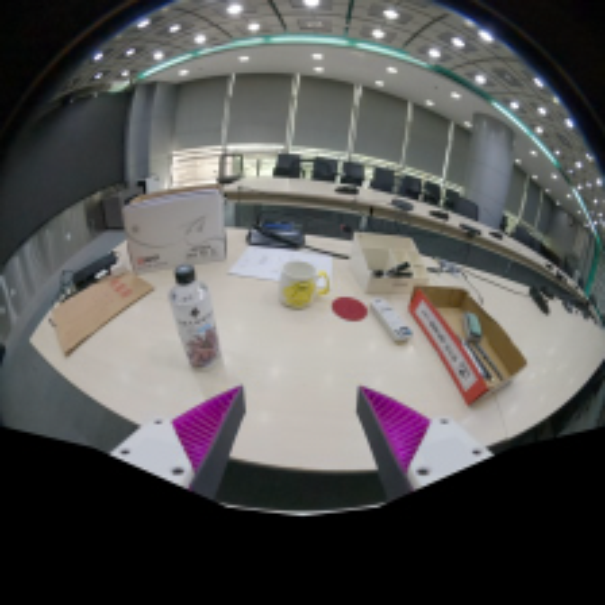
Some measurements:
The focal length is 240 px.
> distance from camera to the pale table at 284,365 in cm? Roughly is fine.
44 centimetres
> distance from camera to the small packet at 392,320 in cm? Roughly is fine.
54 centimetres
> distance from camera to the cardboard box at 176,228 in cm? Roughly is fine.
61 centimetres
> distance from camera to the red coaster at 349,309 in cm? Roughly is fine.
60 centimetres
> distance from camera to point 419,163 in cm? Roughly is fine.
450 centimetres
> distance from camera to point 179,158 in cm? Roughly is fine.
410 centimetres
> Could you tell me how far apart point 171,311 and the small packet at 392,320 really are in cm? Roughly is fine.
54 centimetres
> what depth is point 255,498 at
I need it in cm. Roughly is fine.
86 centimetres
